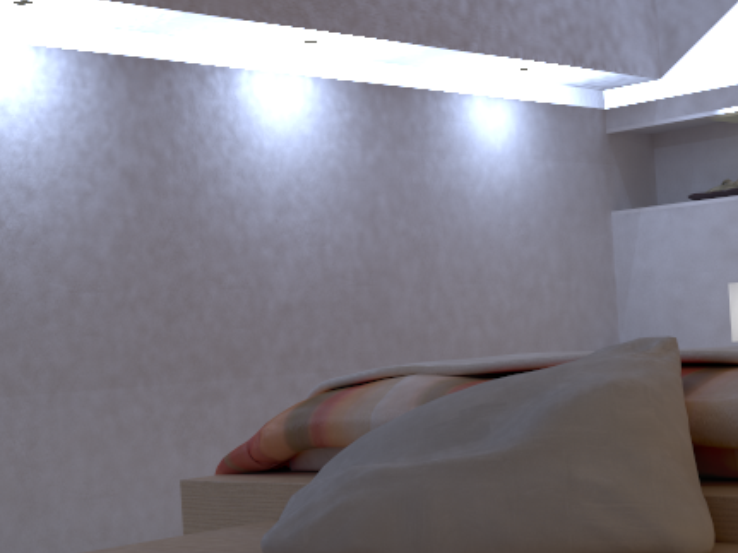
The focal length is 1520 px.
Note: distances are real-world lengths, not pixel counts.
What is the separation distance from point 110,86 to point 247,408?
919 millimetres

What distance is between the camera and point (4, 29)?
352 cm

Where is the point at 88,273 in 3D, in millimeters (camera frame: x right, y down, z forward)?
(-681, -9, 3648)

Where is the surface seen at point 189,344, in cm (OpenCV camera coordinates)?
(-46, 18, 387)

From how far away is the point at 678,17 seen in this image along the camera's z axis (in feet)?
17.1

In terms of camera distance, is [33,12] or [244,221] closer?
[33,12]

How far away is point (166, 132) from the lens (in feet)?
12.7

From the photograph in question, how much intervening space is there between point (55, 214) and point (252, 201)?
66 centimetres

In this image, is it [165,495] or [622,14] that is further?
[622,14]

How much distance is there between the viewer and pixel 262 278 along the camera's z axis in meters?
4.09

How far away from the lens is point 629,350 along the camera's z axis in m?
1.94

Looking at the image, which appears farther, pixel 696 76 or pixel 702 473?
pixel 696 76

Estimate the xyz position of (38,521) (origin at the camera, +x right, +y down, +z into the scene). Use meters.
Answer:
(-0.77, 0.57, 3.48)

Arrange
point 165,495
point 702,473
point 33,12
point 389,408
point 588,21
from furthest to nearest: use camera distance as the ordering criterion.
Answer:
point 588,21 → point 165,495 → point 33,12 → point 389,408 → point 702,473

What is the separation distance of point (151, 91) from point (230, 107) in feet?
0.90

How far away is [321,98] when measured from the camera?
432 cm

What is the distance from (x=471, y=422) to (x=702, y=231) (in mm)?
3504

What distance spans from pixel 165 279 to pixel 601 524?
7.72ft

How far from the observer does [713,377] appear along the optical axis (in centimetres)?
193

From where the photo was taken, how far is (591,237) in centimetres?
528

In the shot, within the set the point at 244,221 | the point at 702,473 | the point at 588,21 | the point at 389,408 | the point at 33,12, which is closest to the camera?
the point at 702,473

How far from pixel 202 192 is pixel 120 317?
0.44 metres

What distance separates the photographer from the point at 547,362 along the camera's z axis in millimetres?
2168
